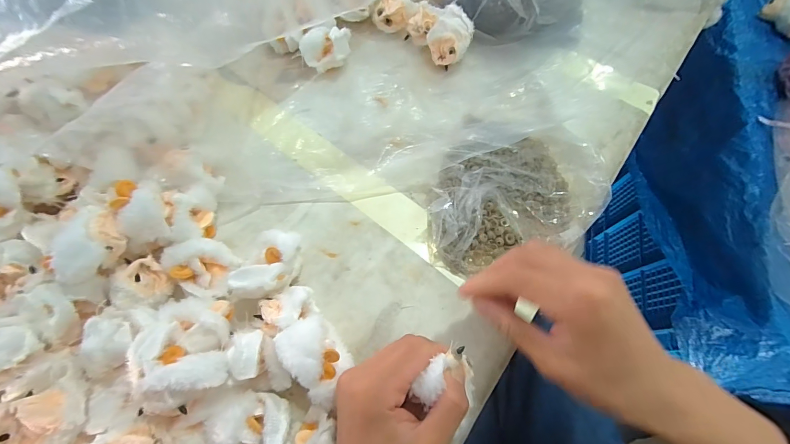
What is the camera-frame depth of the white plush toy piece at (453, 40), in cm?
42.9
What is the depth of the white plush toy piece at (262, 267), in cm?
30.7
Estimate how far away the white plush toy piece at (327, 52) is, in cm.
42.3
